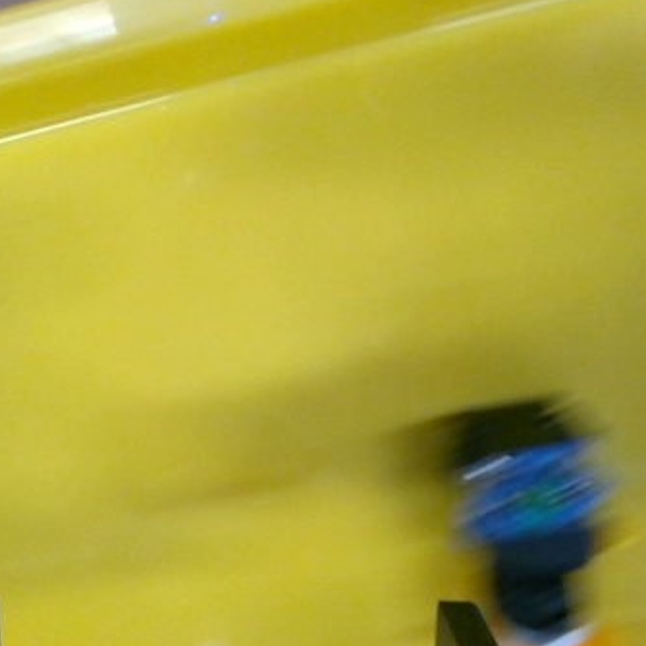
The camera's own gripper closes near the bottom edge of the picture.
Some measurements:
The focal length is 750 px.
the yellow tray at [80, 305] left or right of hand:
left
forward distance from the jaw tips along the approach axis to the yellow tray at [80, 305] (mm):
46
